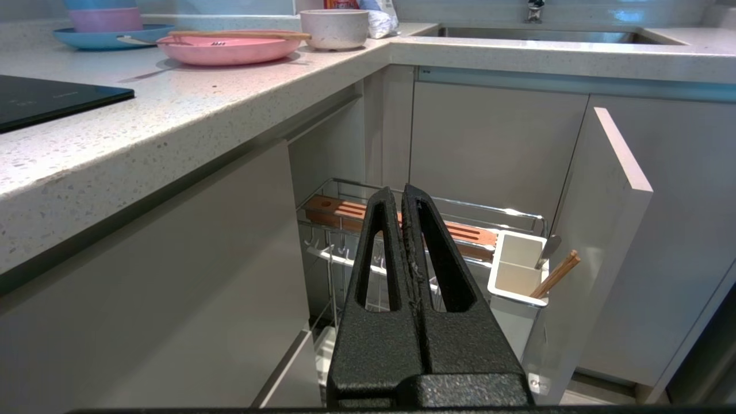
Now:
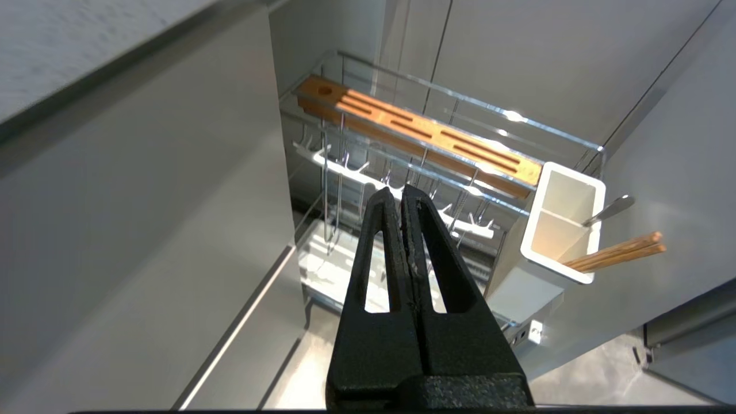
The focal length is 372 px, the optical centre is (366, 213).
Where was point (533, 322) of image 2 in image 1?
[530, 374]
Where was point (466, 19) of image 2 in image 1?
[424, 145]
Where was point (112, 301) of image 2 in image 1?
[186, 326]
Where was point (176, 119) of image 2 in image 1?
[235, 201]
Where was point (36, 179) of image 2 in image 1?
[167, 224]
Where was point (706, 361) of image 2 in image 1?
out of view
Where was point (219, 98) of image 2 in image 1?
[258, 192]
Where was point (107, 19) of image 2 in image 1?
[217, 137]
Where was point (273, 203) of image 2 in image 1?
[292, 282]
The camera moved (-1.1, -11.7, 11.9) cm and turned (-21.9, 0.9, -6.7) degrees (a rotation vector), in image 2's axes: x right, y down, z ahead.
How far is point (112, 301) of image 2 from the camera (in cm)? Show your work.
In image 1: (186, 326)
Lens distortion: small
With the camera's turn undone = (186, 326) rotated by (21.9, -0.9, 6.7) degrees = (181, 160)
Disparity in y = 160 - 301 = -141 px
Pixels from centre = 160 - 213 = -53 px
Depth = (focal length * move down - pixels from centre * move ahead) / disparity = (372 * (-11.7) - (-53) * 11.9) / (-141) = (-4352.4 - (-630.7)) / (-141) = -3721.7 / (-141) = 26.4 cm
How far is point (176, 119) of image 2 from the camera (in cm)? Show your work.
In image 1: (235, 201)
Lens distortion: small
With the camera's turn undone = (235, 201) rotated by (21.9, -0.9, 6.7) degrees = (226, 31)
Disparity in y = 31 - 119 = -88 px
Pixels from centre = 31 - 213 = -182 px
Depth = (focal length * move down - pixels from centre * move ahead) / disparity = (372 * (-11.7) - (-182) * 11.9) / (-88) = (-4352.4 - (-2165.8)) / (-88) = -2186.6 / (-88) = 24.8 cm
